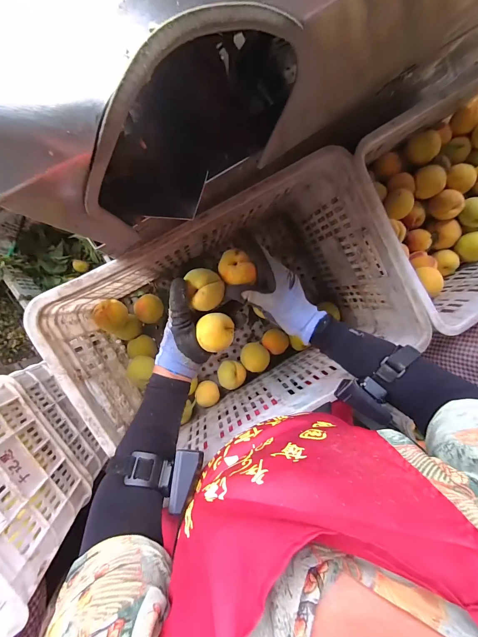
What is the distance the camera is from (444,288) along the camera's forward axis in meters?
0.621

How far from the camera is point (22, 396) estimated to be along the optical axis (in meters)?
0.654

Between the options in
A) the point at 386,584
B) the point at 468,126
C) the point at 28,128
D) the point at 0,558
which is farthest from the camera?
the point at 468,126

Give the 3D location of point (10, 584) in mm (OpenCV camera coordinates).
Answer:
(-327, 380, 408)

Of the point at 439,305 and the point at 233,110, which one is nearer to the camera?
the point at 233,110

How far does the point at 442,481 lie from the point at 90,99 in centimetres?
31.8

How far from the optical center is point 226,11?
0.450 ft

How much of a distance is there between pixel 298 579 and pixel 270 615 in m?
0.024

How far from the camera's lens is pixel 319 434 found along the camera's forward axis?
287 mm

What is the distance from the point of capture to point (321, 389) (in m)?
0.473

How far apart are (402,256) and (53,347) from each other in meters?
0.546

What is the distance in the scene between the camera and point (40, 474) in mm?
582

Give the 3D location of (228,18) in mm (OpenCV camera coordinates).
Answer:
(-5, -146, 139)

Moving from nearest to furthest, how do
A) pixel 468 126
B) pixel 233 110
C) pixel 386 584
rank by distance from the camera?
pixel 386 584 < pixel 233 110 < pixel 468 126

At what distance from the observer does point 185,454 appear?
360 mm

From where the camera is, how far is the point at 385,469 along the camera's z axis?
0.743 ft

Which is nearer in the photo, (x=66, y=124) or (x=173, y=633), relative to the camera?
(x=66, y=124)

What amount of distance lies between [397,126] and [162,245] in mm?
406

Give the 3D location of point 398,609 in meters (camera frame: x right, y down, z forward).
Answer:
(0.087, 0.160, 0.157)

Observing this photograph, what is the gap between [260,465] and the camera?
0.261 metres

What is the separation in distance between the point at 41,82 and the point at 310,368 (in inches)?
21.14

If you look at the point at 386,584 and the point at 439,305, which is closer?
the point at 386,584

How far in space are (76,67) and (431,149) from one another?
0.730 m
